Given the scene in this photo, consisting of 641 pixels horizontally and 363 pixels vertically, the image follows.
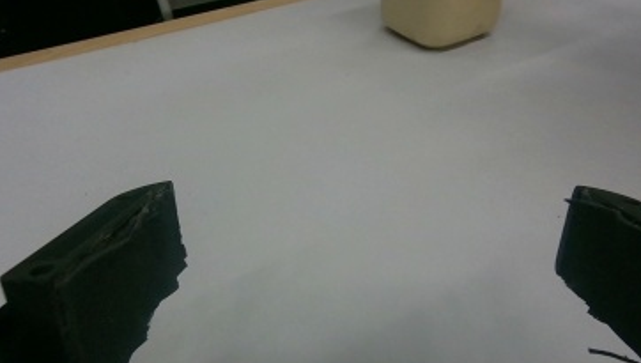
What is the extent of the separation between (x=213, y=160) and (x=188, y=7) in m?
1.590

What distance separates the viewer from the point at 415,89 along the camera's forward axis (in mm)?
272

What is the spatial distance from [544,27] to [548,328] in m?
0.299

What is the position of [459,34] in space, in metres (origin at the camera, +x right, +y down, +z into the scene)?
(0.112, -0.119, 0.307)

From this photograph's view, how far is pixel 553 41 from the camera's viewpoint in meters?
0.314

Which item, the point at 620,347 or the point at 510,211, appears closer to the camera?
the point at 620,347

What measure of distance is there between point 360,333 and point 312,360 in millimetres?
20

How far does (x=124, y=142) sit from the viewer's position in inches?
9.77

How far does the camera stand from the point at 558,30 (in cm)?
32.9

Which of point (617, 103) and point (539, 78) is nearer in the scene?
point (617, 103)

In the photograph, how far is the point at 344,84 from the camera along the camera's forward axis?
0.284 m

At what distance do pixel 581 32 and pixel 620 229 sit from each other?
0.336m

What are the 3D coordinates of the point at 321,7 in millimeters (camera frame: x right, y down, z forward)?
(1, -183, 405)

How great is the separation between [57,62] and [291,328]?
1.110 ft

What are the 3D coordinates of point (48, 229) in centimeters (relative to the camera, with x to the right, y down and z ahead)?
(-13.6, 2.4, 19.6)

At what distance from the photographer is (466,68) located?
0.290m

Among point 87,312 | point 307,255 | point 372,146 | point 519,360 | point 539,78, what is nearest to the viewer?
point 87,312

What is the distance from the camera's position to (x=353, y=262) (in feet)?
0.552

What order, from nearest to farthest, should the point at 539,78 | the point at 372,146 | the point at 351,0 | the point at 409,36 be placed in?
the point at 372,146 < the point at 539,78 < the point at 409,36 < the point at 351,0

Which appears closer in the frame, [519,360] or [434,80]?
[519,360]

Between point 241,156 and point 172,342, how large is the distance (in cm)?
11.2

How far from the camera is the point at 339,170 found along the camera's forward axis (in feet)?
0.702

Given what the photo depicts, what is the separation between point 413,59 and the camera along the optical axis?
30.7 cm
